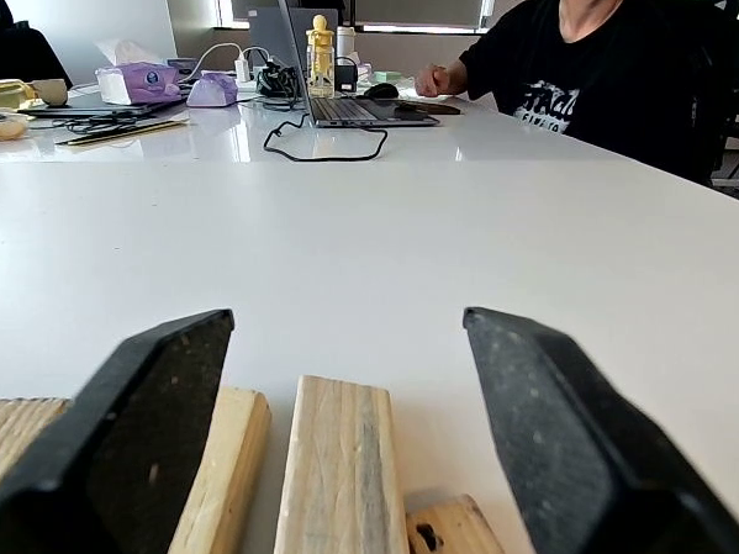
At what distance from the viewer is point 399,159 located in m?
0.49

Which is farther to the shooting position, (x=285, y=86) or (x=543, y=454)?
(x=285, y=86)

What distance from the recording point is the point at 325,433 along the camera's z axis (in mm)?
115

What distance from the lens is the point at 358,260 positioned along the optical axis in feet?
0.85

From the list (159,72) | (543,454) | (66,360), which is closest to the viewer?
(543,454)

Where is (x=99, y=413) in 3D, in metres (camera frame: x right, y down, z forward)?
(-0.040, 0.020, 0.054)

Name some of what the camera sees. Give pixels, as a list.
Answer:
- laptop (344, 103)

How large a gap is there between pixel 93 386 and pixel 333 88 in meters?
1.07

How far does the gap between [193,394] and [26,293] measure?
0.683 ft

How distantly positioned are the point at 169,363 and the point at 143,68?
34.25 inches

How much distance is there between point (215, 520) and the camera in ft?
0.31

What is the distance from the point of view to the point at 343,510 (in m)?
0.10

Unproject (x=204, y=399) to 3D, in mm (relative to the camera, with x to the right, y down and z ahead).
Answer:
(-37, 27, 82)

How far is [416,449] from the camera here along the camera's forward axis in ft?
0.45

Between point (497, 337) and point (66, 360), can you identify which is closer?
point (497, 337)

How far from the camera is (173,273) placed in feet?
0.77

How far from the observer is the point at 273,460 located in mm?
132

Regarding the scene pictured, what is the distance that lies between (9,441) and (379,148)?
0.48 metres
